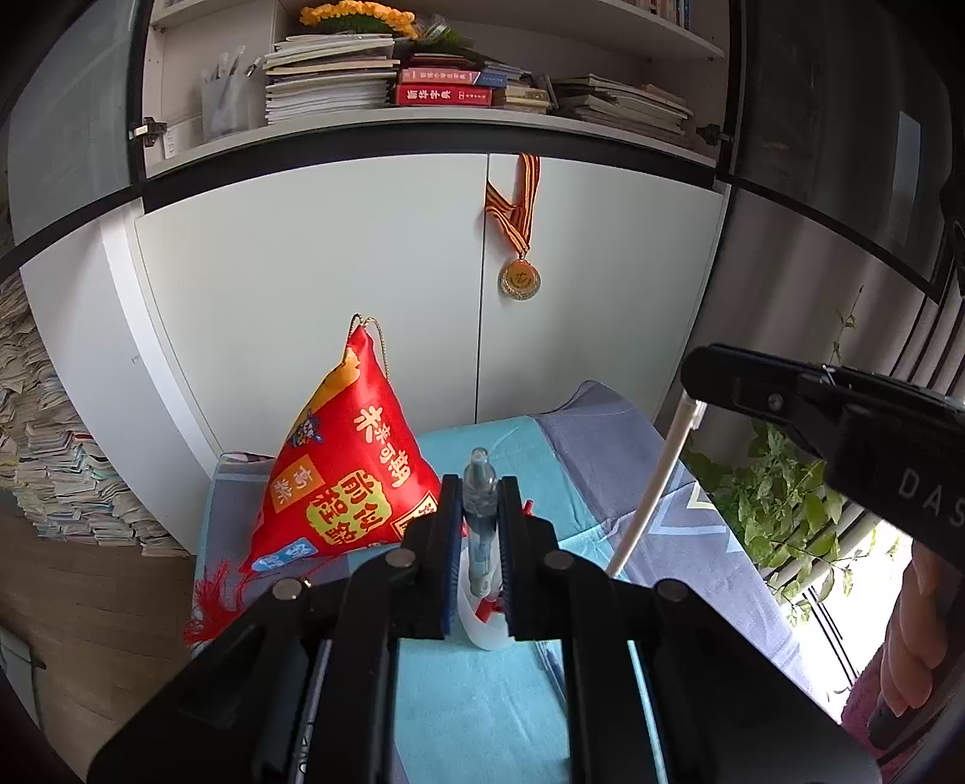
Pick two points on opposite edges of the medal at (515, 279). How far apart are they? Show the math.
Real size ≈ 6.3 cm
Endpoints: (499, 279), (540, 279)
Size in pixels = 540 - 499 = 41 px
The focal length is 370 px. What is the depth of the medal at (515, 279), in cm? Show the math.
Distance from the camera = focal length · real size / size in pixels = 370 · 6.3 / 41 = 56.9 cm
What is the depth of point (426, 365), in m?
0.619
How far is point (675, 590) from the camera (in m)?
0.064
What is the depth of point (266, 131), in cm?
32.2
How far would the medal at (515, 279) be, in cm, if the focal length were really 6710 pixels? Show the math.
Distance from the camera = focal length · real size / size in pixels = 6710 · 6.3 / 41 = 1031.0 cm
